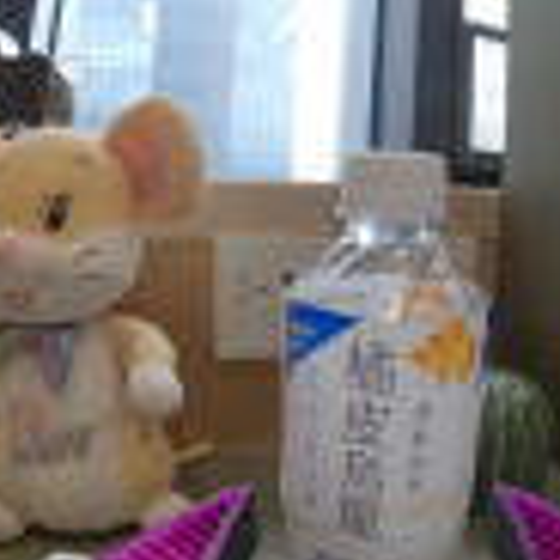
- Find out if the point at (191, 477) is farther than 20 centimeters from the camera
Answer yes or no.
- Yes
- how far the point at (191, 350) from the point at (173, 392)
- Roughly 10.1 centimeters in a straight line.
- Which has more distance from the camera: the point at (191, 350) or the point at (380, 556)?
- I think the point at (191, 350).
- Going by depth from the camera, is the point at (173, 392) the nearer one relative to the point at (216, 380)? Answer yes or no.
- Yes
